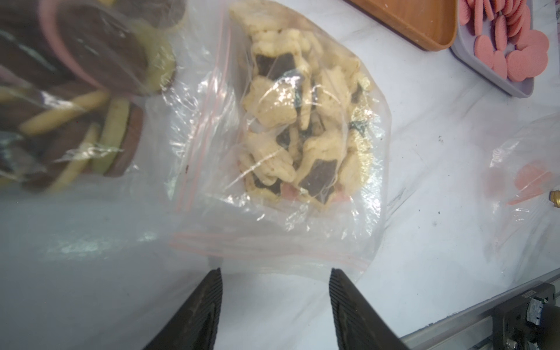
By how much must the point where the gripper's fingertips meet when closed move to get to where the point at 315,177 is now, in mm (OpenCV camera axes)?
(21, -47, 14)

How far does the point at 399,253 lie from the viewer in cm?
17.7

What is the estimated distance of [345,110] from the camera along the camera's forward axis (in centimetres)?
11.5

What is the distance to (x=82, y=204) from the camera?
8.9 centimetres

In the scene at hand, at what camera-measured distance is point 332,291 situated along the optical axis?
0.311 ft

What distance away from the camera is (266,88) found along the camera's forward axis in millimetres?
92

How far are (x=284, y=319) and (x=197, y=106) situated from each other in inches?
5.32

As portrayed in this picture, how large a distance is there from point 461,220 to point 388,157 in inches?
5.47

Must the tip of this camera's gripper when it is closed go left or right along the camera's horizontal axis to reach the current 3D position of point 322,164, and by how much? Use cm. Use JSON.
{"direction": "right", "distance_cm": 2.5}

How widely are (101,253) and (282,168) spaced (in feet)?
0.303

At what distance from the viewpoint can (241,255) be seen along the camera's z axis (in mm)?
117

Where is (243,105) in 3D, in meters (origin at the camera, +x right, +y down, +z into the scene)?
(-0.017, -0.031, 0.101)

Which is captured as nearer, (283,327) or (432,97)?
(283,327)

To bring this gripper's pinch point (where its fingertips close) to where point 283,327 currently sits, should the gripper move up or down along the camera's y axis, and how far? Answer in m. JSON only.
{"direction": "down", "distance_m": 0.045}

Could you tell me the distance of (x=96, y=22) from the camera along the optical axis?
0.074 m

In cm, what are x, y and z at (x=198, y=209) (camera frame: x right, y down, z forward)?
(-4.3, 2.0, 10.7)

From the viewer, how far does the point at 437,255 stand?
0.202 m

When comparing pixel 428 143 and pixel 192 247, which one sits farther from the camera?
pixel 428 143

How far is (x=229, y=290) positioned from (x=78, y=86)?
0.112 m

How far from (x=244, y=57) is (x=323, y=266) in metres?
0.136

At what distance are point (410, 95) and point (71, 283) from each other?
0.270m

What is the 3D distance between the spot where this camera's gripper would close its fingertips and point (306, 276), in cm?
4.9

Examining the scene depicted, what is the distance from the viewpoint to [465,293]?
0.221m

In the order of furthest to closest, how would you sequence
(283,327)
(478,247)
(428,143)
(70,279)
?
(478,247)
(428,143)
(283,327)
(70,279)

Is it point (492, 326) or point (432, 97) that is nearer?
point (432, 97)

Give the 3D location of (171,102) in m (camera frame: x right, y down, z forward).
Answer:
(-0.054, -0.033, 0.100)

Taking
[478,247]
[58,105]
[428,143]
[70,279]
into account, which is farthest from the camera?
[478,247]
